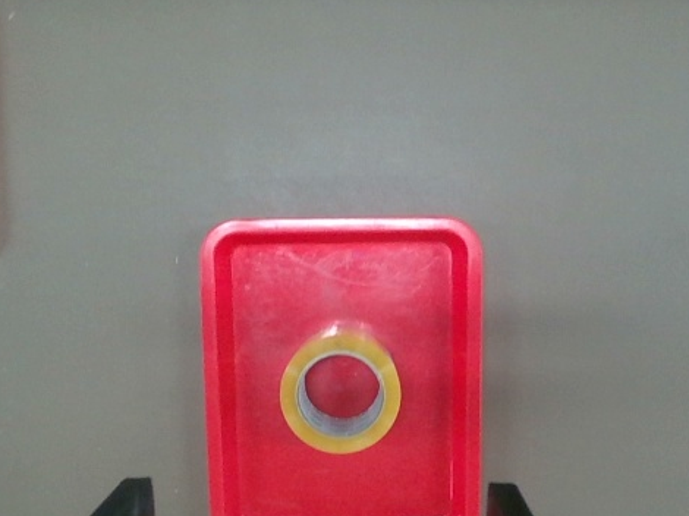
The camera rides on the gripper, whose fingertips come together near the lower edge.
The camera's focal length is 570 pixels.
**How far away along the pointing direction is the roll seen at (340, 402) from the gripper fingertips? A rough figure will do.**
approximately 40 cm

**Follow the gripper's pointing line: does it get within 4.9 cm of the roll seen at (340, 402)?**
nope

